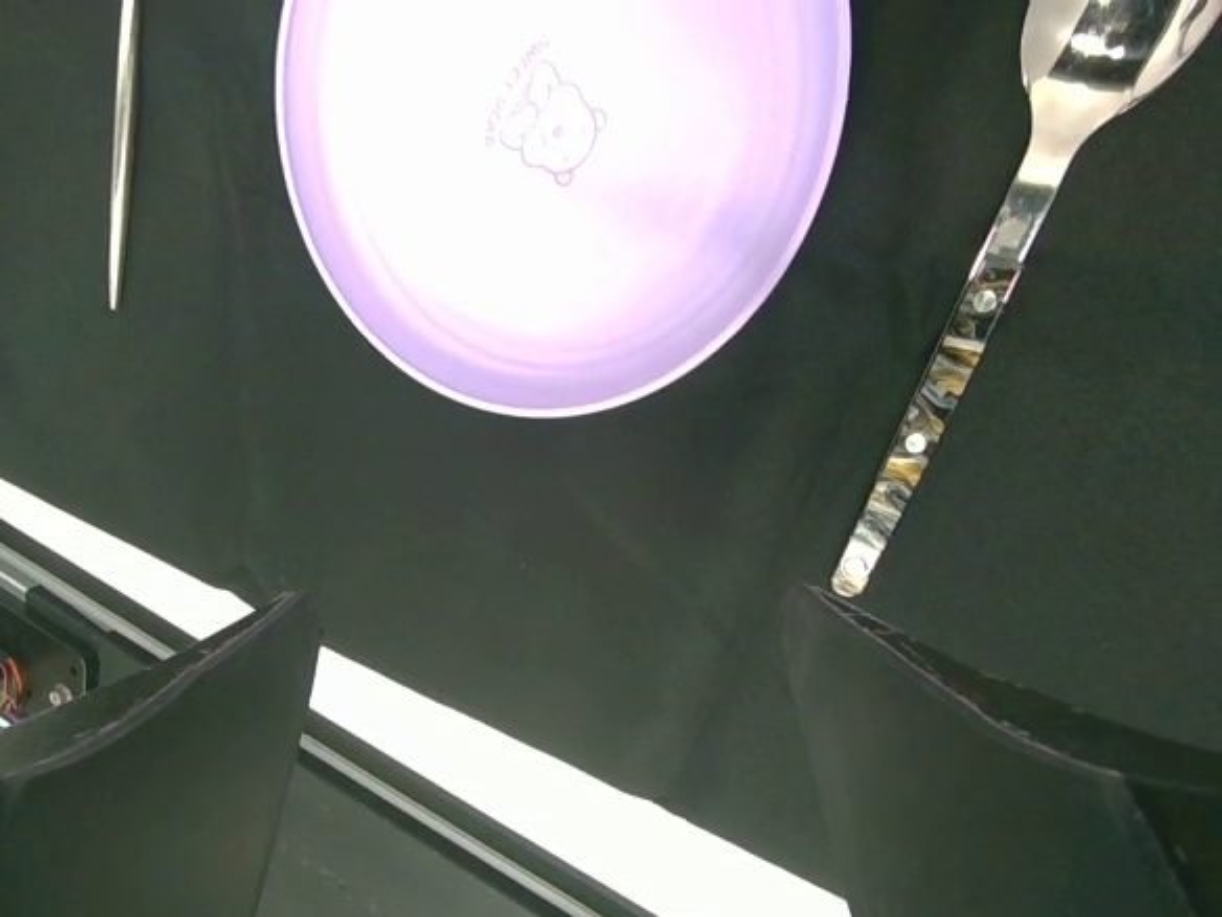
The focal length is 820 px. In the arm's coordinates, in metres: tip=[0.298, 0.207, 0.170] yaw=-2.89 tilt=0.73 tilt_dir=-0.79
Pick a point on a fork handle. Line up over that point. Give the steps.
Fork handle: at (124, 147)
Going straight down, the gripper lands at: (738, 457)
Error right in the picture ≈ -0.280 m
Error up in the picture ≈ 0.119 m
Picture right, in the arm's axes = (cos(yaw), sin(yaw)) = (cos(-2.89), sin(-2.89)) = (-0.969, -0.249)
Picture up, in the arm's axes = (-sin(yaw), cos(yaw)) = (0.249, -0.969)
Move = error right * picture right + error up * picture up = -0.280 * (-0.969, -0.249) + 0.119 * (0.249, -0.969) = (0.301, -0.046) m
Target = tip + move = (0.298, 0.207) + (0.301, -0.046) = (0.599, 0.161) m
Distance to move = sqrt(0.301^2 + (-0.046)^2) = 0.304 m
Lined up to begin with (within 0.02 m)? 0.304 >= 0.02, so no
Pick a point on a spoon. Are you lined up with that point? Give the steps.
Spoon: at (974, 315)
Going straight down, the gripper lands at: (738, 457)
Error right in the picture ≈ 0.068 m
Error up in the picture ≈ 0.050 m
Picture right, in the arm's axes = (cos(yaw), sin(yaw)) = (cos(-2.89), sin(-2.89)) = (-0.969, -0.249)
Picture up, in the arm's axes = (-sin(yaw), cos(yaw)) = (0.249, -0.969)
Move = error right * picture right + error up * picture up = 0.068 * (-0.969, -0.249) + 0.050 * (0.249, -0.969) = (-0.053, -0.065) m
Target = tip + move = (0.298, 0.207) + (-0.053, -0.065) = (0.245, 0.142) m
Distance to move = sqrt((-0.053)^2 + (-0.065)^2) = 0.084 m
Lined up (within 0.02 m)? 0.084 >= 0.02, so no
